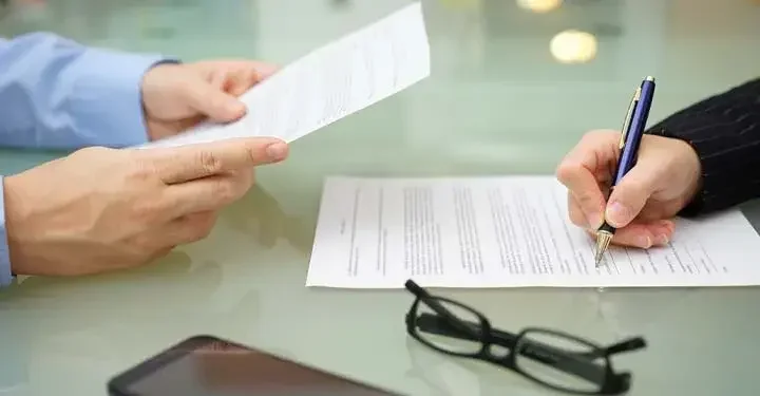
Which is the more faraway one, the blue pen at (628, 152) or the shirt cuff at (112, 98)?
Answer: The shirt cuff is the farther one.
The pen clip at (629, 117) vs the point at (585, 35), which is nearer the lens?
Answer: The closer one is the pen clip at (629, 117).
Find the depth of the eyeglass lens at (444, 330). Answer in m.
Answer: Looks like 0.903 m.
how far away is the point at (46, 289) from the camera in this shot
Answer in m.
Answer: I'd estimate 0.984 m.
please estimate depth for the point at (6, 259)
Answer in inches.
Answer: The point at (6, 259) sits about 38.0 in away.
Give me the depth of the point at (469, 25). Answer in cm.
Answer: The point at (469, 25) sits about 158.1 cm away.
